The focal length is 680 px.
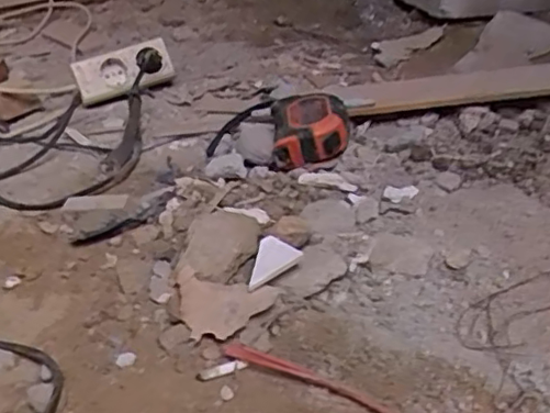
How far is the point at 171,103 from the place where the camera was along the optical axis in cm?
93.1

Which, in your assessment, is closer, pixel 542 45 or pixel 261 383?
pixel 261 383

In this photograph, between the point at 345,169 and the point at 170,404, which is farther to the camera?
the point at 345,169

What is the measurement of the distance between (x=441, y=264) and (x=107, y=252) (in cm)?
30.8

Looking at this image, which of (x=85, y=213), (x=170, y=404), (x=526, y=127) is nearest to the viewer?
(x=170, y=404)

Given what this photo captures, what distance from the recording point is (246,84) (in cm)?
95.3

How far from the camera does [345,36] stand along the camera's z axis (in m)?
1.094

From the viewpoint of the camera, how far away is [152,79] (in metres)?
0.933

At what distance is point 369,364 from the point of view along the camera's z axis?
48.2cm

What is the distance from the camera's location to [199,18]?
4.411 feet

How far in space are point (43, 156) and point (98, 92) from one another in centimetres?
15.0

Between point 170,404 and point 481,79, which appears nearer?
point 170,404

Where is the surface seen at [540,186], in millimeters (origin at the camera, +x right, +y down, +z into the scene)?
(261, -20, 668)

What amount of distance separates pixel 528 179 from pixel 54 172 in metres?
0.518

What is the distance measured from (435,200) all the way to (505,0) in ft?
1.757

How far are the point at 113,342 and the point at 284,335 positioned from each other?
0.448ft

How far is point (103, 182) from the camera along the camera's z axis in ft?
2.470

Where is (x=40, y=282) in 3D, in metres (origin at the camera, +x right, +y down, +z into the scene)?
(-0.219, 0.071, 0.631)

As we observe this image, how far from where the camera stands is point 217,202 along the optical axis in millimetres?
674

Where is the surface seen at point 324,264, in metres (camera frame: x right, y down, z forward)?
(0.041, 0.048, 0.565)

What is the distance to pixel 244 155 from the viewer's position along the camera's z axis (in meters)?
0.750

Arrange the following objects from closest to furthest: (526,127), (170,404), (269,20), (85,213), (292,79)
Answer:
1. (170,404)
2. (85,213)
3. (526,127)
4. (292,79)
5. (269,20)

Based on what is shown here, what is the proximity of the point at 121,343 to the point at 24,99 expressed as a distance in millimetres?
528
